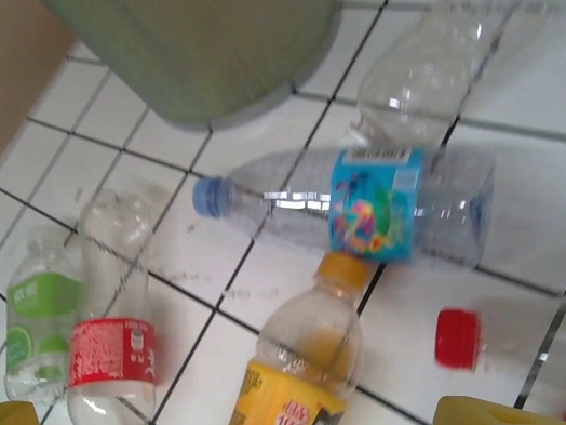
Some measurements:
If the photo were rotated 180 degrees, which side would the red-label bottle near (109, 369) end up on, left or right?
right

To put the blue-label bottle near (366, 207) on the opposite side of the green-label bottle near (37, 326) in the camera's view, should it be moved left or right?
left

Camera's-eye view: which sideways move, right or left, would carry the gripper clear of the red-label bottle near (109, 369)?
right

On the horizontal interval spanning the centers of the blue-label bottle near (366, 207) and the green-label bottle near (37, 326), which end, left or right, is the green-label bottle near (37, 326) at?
left

